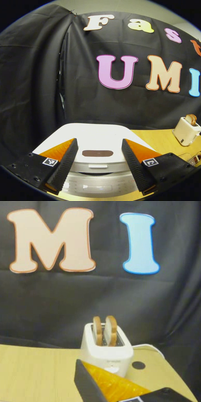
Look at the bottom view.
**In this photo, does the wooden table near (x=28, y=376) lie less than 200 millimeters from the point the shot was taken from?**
No.

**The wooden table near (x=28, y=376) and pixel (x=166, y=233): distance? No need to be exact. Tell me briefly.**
858 millimeters

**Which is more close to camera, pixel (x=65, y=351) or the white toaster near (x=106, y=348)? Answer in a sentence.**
The white toaster near (x=106, y=348) is nearer.

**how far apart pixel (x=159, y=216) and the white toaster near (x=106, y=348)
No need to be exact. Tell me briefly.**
Somewhere around 696 millimeters.

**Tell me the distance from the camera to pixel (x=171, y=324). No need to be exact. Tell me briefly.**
About 781 millimeters from the camera.

